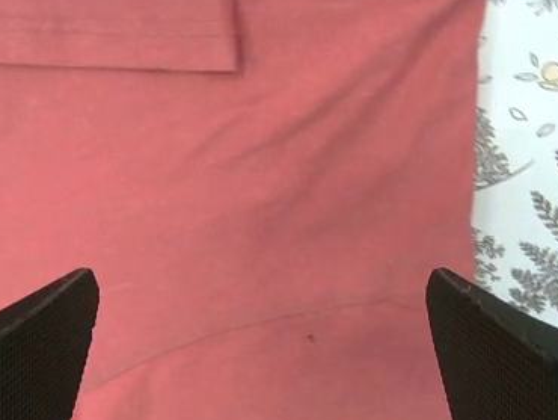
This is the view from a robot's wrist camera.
1. Tell me how far into the scene the point at (x=545, y=230) sits, measured from the camera.
238 mm.
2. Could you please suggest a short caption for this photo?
Red garment on a leaf-patterned surface
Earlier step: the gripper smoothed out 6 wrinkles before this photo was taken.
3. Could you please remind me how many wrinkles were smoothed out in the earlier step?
The gripper smoothed out 6 wrinkles in the earlier step.
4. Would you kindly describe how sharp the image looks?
The image is somewhat soft, with fine details looking a little blurry.
5. Could you tell me how far apart the point at (x=474, y=171) and the cloth at (x=237, y=171) really are?
96 mm.
6. please estimate depth for the cloth at (x=237, y=171)
251 mm.
7. Depth estimate for the point at (x=340, y=389), please.
268 mm.
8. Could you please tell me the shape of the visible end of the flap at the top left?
Squared-off, with a corner
